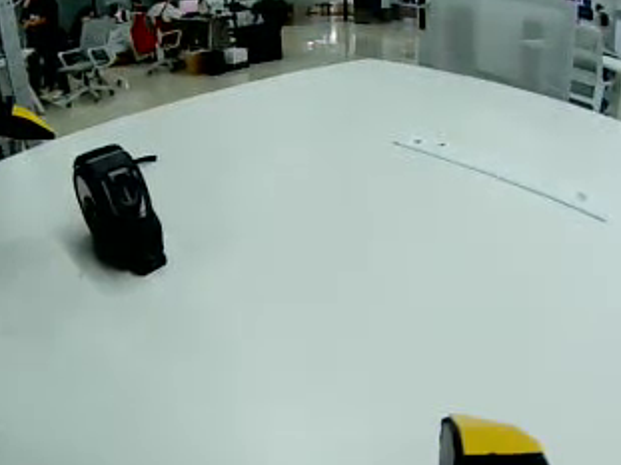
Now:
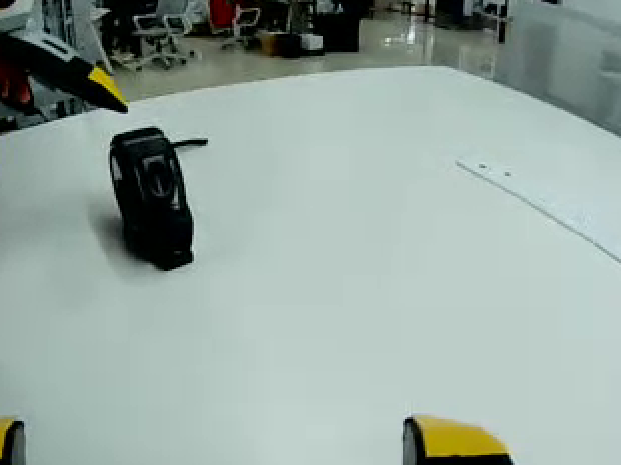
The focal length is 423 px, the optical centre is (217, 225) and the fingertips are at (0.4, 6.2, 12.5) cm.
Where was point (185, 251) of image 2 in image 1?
[159, 254]
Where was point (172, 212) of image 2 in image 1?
[141, 220]
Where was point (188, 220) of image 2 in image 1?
[158, 225]
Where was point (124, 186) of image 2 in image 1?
[93, 202]
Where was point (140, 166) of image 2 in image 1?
[107, 180]
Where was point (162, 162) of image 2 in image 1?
[127, 174]
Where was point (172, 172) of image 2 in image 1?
[138, 182]
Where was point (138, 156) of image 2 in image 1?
[104, 172]
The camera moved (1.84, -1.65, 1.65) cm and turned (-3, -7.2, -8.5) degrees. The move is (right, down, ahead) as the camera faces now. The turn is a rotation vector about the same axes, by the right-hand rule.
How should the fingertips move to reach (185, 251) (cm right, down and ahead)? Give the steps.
Match in image 1: (159, 254)
Lens distortion: small
Corrected for the turn = (159, 254) rotated by (3, 7.2, 8.5) degrees = (210, 227)
Disparity in x = 210 - 185 = 25 px
Pixels from centre = 210 - 217 = -7 px
Depth = (focal length * move right - pixels from centre * move ahead) / disparity = (423 * 1.84 - (-7) * 1.65) / 25 = (778.32 - (-11.55)) / 25 = 789.87 / 25 = 31.6 cm
Right of the camera = (x - centre x) * depth / focal length = (185 - 217) * 31.6 / 423 = -2.4 cm
Down from the camera = (y - centre y) * depth / focal length = (251 - 225) * 31.6 / 423 = 1.9 cm
From the fingertips = (right, down, depth) - fingertips = (-2.4, 1.9, 31.6) - (0.4, 6.2, 12.5) = (-2.8, -4.3, 19.1) cm
Between the fingers? no
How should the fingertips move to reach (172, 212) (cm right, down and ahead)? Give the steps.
Match in image 1: (141, 220)
Lens distortion: small
Corrected for the turn = (141, 220) rotated by (3, 7.2, 8.5) degrees = (198, 191)
Disparity in x = 198 - 172 = 26 px
Pixels from centre = 198 - 217 = -19 px
Depth = (focal length * move right - pixels from centre * move ahead) / disparity = (423 * 1.84 - (-19) * 1.65) / 26 = (778.32 - (-31.35)) / 26 = 809.67 / 26 = 31.1 cm
Right of the camera = (x - centre x) * depth / focal length = (172 - 217) * 31.1 / 423 = -3.3 cm
Down from the camera = (y - centre y) * depth / focal length = (212 - 225) * 31.1 / 423 = -1.0 cm
From the fingertips = (right, down, depth) - fingertips = (-3.3, -1.0, 31.1) - (0.4, 6.2, 12.5) = (-3.7, -7.2, 18.6) cm
Between the fingers? no
